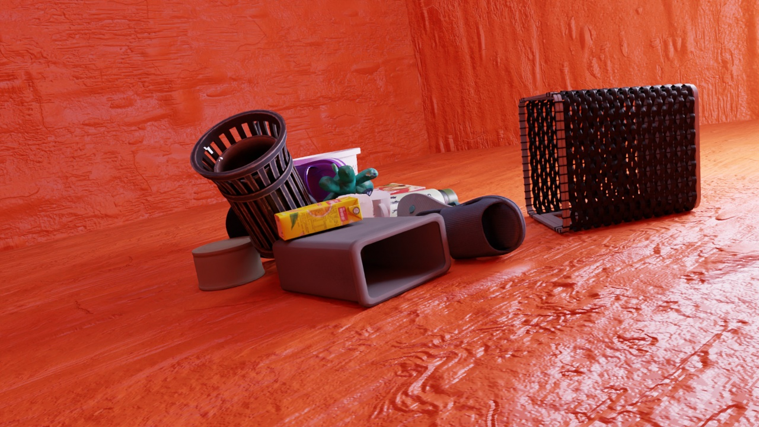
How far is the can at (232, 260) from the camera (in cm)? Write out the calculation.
Edge pixels: (195, 272), (260, 257)
True size ≈ 12.9 cm
Size in pixels = √((260 − 195)² + (272 − 257)²) = 67 px
Focal length ≈ 540 px
Distance = focal length × true size ÷ size in pixels = 540 × 12.9 ÷ 67 = 104.0 cm
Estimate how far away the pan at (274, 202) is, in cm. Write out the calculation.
Edge pixels: (231, 231), (305, 186)
True size ≈ 17.1 cm
Size in pixels = √((305 − 231)² + (231 − 186)²) = 87 px
Distance = focal length × true size ÷ size in pixels = 540 × 17.1 ÷ 87 = 106.1 cm
